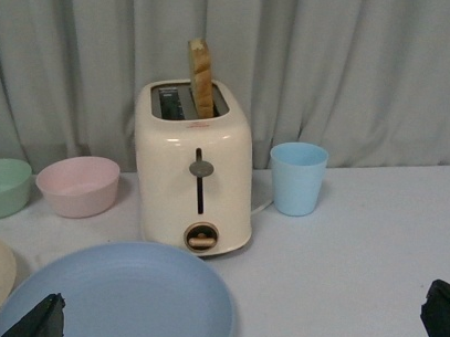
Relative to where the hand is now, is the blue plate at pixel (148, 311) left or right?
Pretty sure it's left.
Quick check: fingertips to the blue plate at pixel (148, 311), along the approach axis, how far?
10.0 inches or so.
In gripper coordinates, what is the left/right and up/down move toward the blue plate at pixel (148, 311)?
Move the gripper 2.0 inches left and 10.1 inches down.
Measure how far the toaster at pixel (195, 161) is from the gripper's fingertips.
It's 14.1 inches.
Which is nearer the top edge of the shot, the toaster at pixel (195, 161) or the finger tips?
The toaster at pixel (195, 161) is nearer the top of the shot than the finger tips.
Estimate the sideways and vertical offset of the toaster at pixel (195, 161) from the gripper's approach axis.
Aligning the claw with the toaster at pixel (195, 161) in the gripper frame takes 0.1 inches left and 5.0 inches down.
